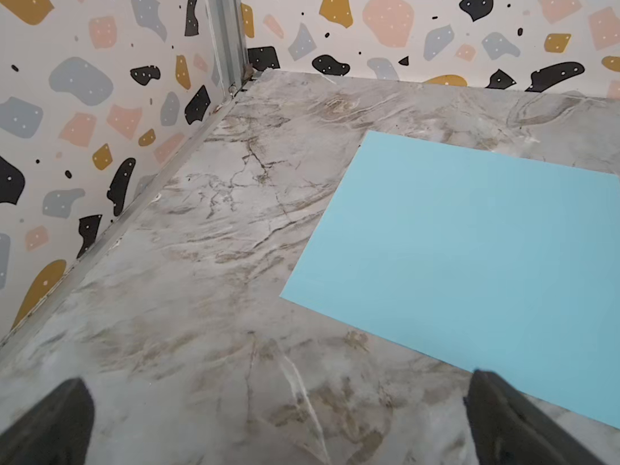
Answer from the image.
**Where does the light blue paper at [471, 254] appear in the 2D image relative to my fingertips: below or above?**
The light blue paper at [471, 254] appears above the fingertips in the 2D image.

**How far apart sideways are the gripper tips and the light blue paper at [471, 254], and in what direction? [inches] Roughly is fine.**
Should be 5in right.

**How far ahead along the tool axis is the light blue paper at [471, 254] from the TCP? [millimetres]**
I'd say 143mm.

